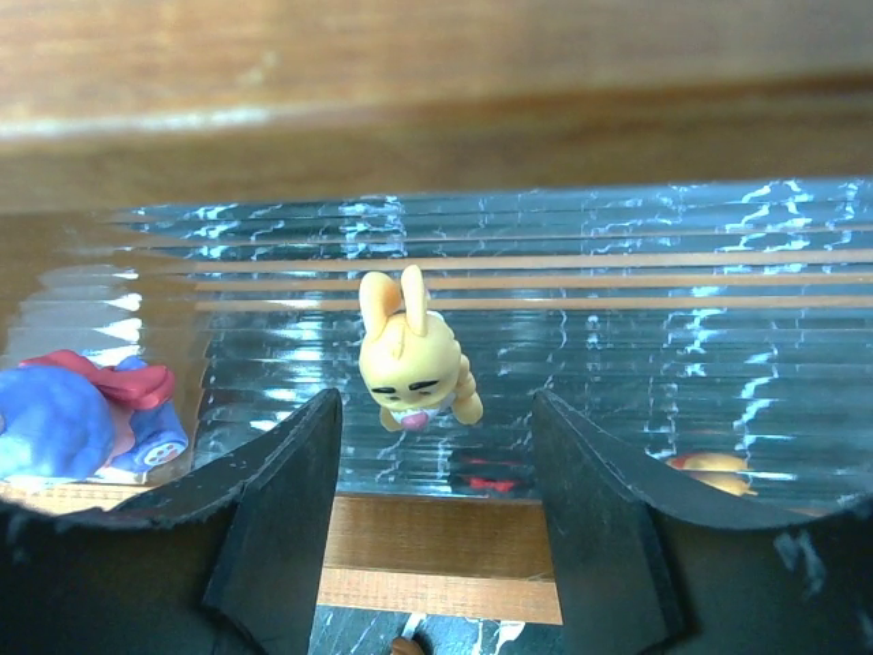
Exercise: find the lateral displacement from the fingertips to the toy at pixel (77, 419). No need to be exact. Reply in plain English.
That's 88 millimeters to the left.
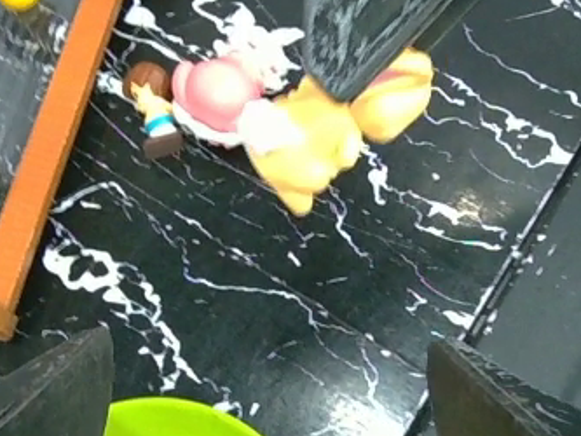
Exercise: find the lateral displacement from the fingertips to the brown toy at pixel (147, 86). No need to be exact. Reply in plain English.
That's 70 millimeters to the left.
